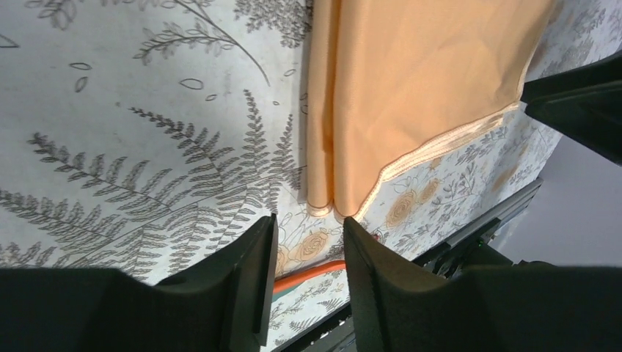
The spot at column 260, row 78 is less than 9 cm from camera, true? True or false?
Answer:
False.
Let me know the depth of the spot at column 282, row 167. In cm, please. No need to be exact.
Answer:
Roughly 17 cm.
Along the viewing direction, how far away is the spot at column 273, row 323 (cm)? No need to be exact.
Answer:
Roughly 25 cm.
